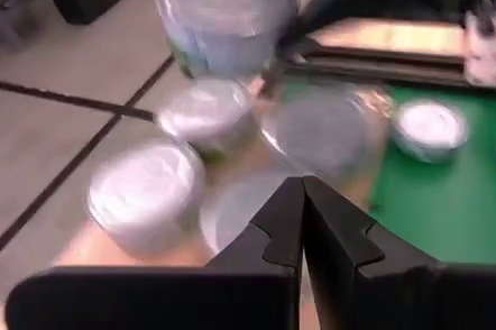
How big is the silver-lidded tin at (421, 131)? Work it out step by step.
Physical size ~ 8.4 cm
Opposite edges: (394, 131), (468, 131)
Size in the image = 468 - 394 = 74 px
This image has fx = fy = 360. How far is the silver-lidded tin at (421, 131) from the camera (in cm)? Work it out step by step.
Distance = focal length * physical size / size in the image = 360 * 8.4 / 74 = 40.9 cm
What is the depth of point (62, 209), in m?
1.61
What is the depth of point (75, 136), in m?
1.96
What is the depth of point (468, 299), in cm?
3.5
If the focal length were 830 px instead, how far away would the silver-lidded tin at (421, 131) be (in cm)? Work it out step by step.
Distance = focal length * physical size / size in the image = 830 * 8.4 / 74 = 94.2 cm
